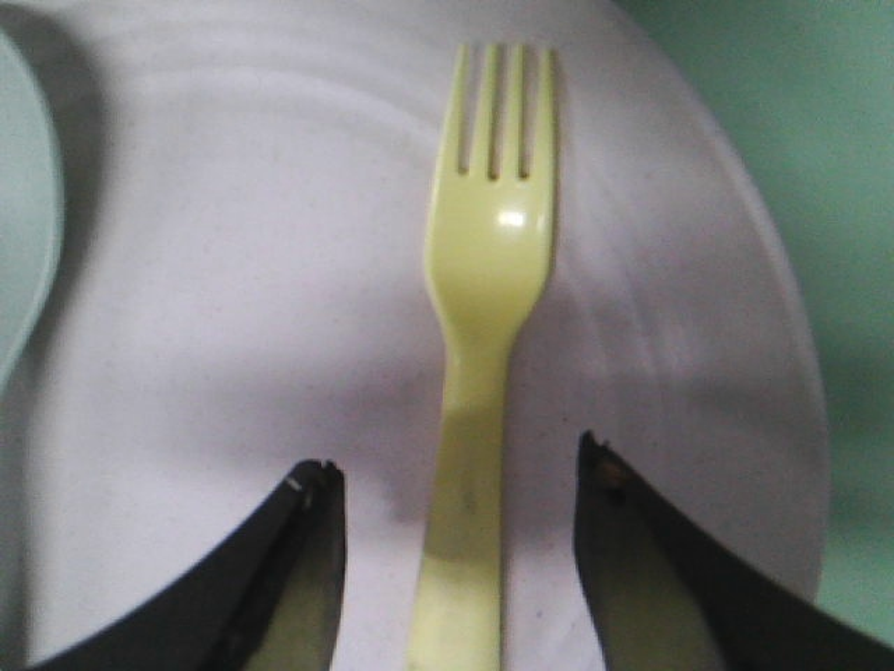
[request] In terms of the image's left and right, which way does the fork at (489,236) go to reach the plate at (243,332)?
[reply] left
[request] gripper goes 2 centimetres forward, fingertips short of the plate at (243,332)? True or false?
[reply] True
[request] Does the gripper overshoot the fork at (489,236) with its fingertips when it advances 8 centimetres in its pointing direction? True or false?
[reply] True
